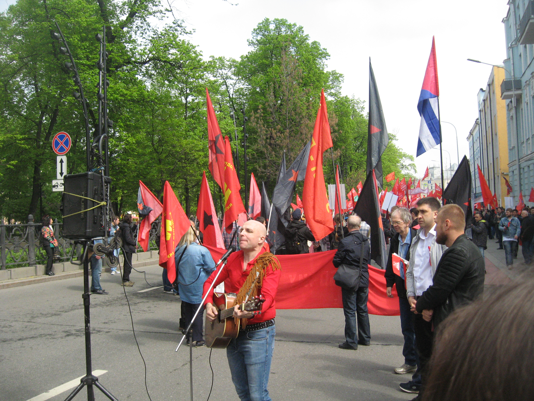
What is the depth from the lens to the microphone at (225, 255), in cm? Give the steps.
Edges: (215, 264), (235, 246)
Physical span parallel to the image plane ≈ 24.5 cm
Span in pixels = √((235 − 215)² + (264 − 246)²) = 27 px
Focal length ≈ 410 px
Depth = focal length × physical span ÷ span in pixels = 410 × 24.5 ÷ 27 = 372.0 cm
